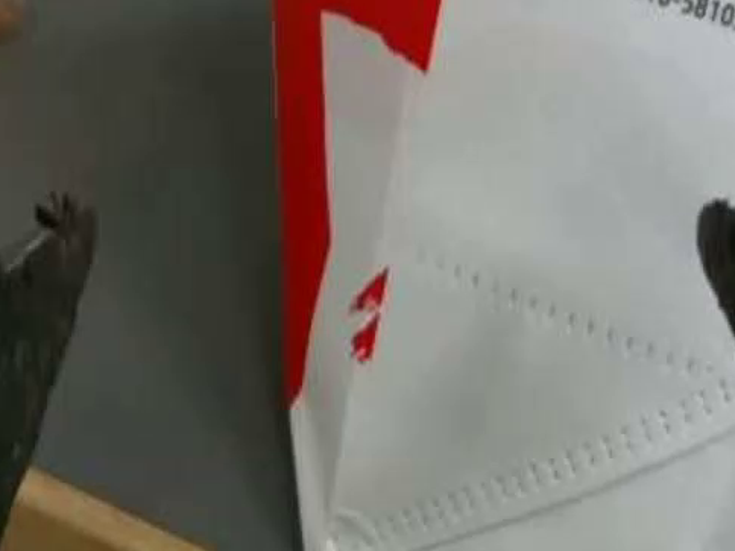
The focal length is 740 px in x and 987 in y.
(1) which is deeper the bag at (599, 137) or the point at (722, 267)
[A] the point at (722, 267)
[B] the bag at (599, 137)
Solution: [B] the bag at (599, 137)
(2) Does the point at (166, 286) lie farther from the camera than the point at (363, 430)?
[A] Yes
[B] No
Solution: [A] Yes
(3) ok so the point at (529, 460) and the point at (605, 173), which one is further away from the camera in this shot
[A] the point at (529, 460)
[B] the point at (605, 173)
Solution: [A] the point at (529, 460)
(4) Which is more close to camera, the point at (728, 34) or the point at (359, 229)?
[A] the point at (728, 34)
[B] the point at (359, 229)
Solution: [A] the point at (728, 34)
